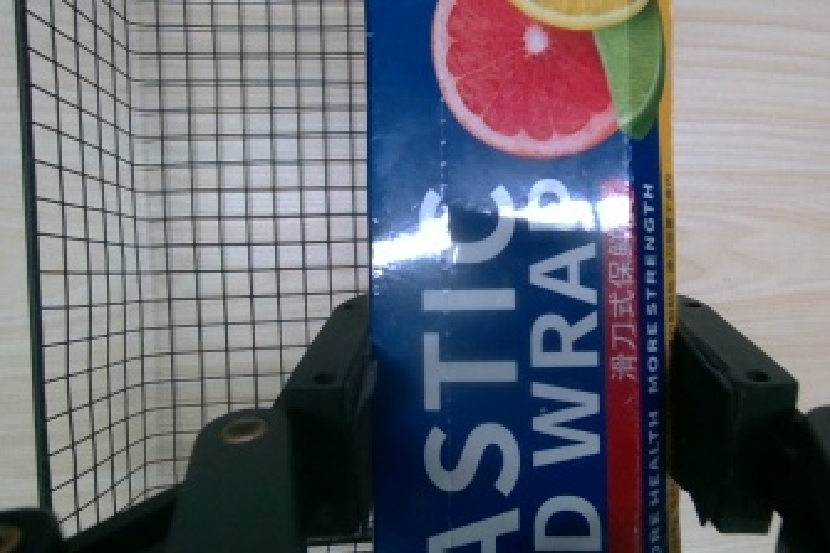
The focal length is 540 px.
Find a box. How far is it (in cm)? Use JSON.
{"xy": [521, 177], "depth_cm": 7.5}
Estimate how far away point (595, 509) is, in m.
0.073
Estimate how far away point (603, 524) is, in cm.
7.3
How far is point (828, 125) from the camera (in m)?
0.293
